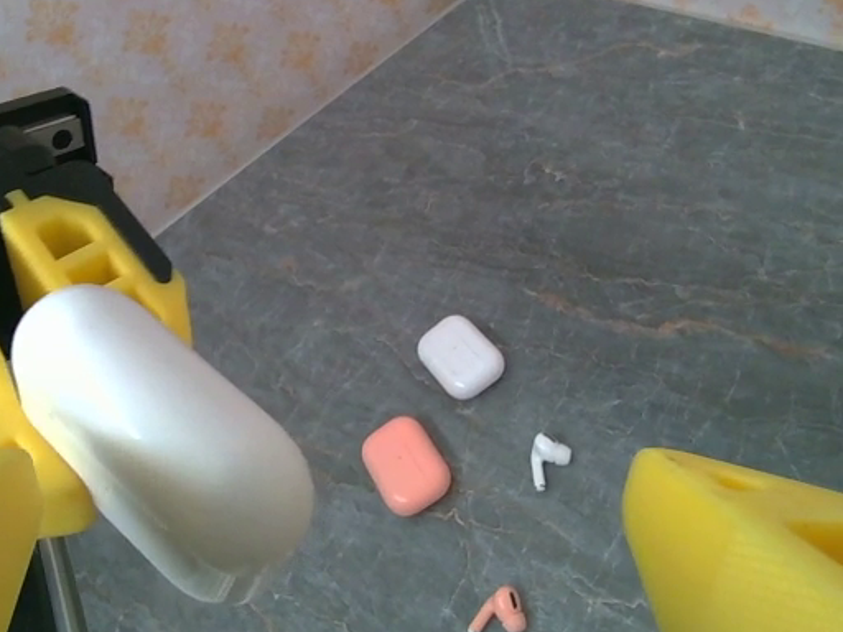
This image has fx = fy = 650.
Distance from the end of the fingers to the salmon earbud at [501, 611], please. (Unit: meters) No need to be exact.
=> 0.30 m
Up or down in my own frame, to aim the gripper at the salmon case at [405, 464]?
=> Down
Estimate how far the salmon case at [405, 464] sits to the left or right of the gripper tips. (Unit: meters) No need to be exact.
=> 0.05 m right
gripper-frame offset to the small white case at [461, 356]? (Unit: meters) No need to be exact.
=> 0.09 m right, 0.19 m down and 0.29 m forward
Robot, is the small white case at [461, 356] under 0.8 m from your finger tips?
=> Yep
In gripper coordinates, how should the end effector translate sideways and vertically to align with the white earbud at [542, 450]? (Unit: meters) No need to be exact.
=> 0.13 m right and 0.21 m down
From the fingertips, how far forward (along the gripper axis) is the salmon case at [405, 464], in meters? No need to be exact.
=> 0.23 m
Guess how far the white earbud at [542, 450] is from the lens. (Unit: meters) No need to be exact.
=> 0.38 m
